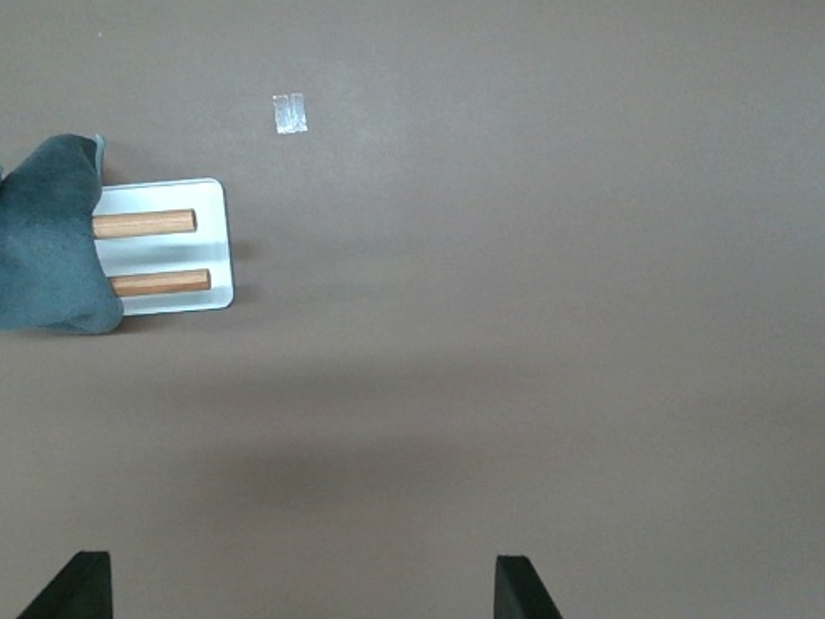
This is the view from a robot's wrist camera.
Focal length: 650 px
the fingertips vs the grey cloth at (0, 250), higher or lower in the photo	Lower.
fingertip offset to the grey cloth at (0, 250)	Left by 19.8 cm, up by 8.4 cm, forward by 23.1 cm.
